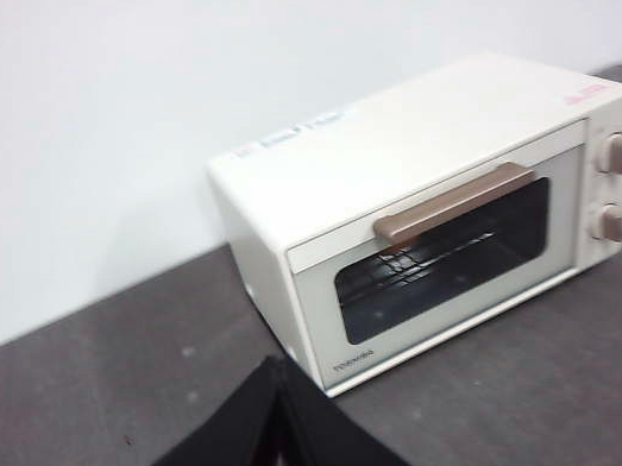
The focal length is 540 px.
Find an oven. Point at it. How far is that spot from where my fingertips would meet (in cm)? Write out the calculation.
Where the fingertips would meet: at (281, 394), depth ≈ 12.3 cm
Oven: at (429, 211), depth ≈ 41.4 cm
Forward = object depth − fingertip depth = 41.4 − 12.3 = 29.1 cm
Right of the fingertips ≈ 11.6 cm
Down from the fingertips ≈ -7.1 cm
Total distance = √(forward² + right² + down²) = √(29.1² + 11.6² + (-7.1)²) = 32.1 cm
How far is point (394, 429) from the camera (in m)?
0.489
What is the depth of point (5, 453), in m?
0.582
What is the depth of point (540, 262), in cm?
53.5
